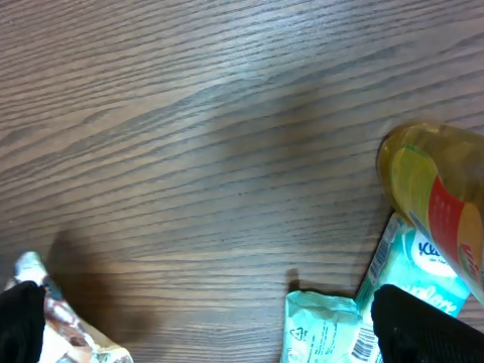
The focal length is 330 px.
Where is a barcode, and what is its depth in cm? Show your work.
Pixel: (379, 258)
Endpoints: (371, 282), (395, 218)
Apparent span = √((395 - 371)² + (282 - 218)²) = 68 px
Real span ≈ 4.7 cm
Distance = focal length · real span / apparent span = 330 · 4.7 / 68 = 22.8 cm
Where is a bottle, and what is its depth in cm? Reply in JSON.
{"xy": [463, 183], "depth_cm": 12.1}
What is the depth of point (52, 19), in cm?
22.2
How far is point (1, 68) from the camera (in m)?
0.24
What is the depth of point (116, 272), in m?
0.28
